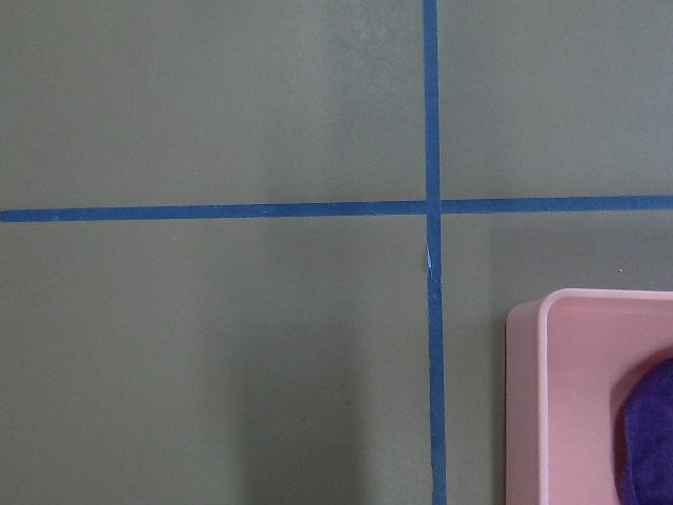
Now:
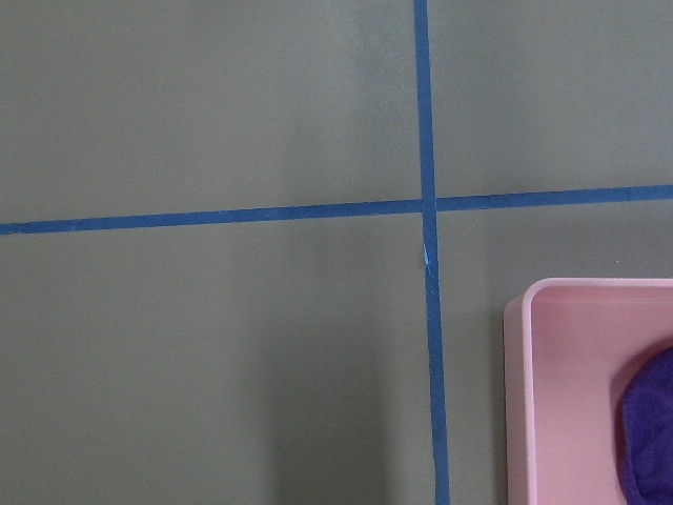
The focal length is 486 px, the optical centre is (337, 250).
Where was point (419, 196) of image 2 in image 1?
[423, 197]
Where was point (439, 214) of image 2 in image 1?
[443, 216]
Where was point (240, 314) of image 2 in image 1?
[234, 313]
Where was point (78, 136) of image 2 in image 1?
[64, 120]
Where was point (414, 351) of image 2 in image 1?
[415, 357]
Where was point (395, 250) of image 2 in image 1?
[398, 252]
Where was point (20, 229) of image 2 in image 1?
out of view
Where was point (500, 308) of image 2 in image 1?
[502, 314]
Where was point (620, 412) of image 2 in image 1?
[620, 422]
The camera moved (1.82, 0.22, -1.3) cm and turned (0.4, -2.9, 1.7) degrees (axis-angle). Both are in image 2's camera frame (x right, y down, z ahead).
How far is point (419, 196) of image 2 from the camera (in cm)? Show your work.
Match in image 1: (423, 197)
Lens distortion: small
With the camera's turn undone = (423, 197) rotated by (-0.4, 2.9, -1.7) degrees = (447, 197)
Parallax in x = 447 - 419 = 28 px
Pixels from centre = 447 - 337 = 110 px
Depth = (focal length * move right - pixels from centre * move ahead) / parallax = (486 * 1.82 - 110 * (-1.3)) / 28 = (884.52 - (-143)) / 28 = 1027.52 / 28 = 36.7 cm
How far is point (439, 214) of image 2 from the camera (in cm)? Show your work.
Match in image 1: (443, 216)
Lens distortion: small
With the camera's turn undone = (443, 216) rotated by (-0.4, 2.9, -1.7) degrees = (468, 215)
Parallax in x = 468 - 439 = 29 px
Pixels from centre = 468 - 337 = 131 px
Depth = (focal length * move right - pixels from centre * move ahead) / parallax = (486 * 1.82 - 131 * (-1.3)) / 29 = (884.52 - (-170.3)) / 29 = 1054.82 / 29 = 36.4 cm
